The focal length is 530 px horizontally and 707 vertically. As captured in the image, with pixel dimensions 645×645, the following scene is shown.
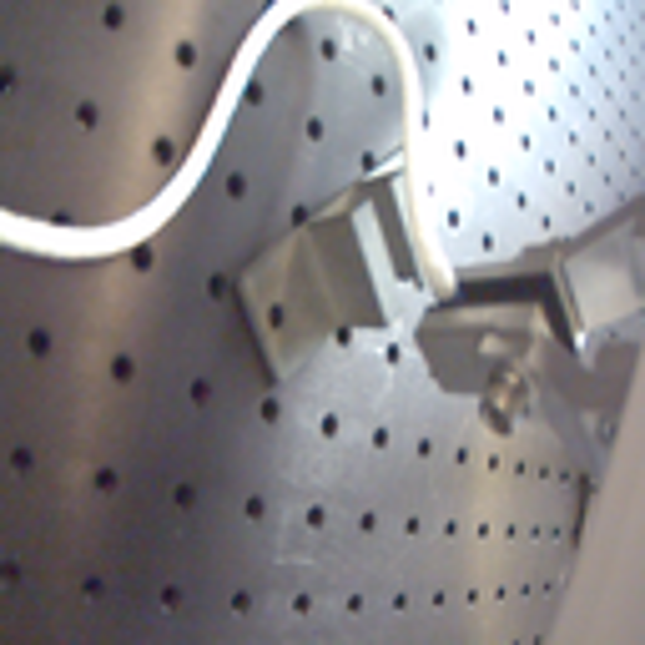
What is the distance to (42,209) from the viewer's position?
0.405ft

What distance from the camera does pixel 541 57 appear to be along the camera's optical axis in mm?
259

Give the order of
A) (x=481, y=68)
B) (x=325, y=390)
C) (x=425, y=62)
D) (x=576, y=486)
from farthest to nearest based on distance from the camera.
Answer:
(x=576, y=486) → (x=481, y=68) → (x=425, y=62) → (x=325, y=390)

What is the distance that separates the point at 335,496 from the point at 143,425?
0.231 ft

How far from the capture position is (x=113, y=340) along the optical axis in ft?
0.444

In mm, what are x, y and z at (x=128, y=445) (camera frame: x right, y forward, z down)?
(-55, 138, 25)

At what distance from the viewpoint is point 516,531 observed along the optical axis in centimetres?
24.6

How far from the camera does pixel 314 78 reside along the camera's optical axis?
17.3cm

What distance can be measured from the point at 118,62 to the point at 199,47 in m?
0.026

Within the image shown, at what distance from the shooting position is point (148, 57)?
13.9 cm

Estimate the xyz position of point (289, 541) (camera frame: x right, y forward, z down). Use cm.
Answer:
(-1.2, 16.9, 5.3)

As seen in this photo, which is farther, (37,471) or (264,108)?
(264,108)

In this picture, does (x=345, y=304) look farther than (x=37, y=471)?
Yes

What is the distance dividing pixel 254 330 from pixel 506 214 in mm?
137

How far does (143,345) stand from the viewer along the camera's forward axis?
141mm

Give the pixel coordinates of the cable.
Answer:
(178, 178)

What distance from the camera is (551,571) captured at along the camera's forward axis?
0.885 feet

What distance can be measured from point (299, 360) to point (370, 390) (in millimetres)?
33
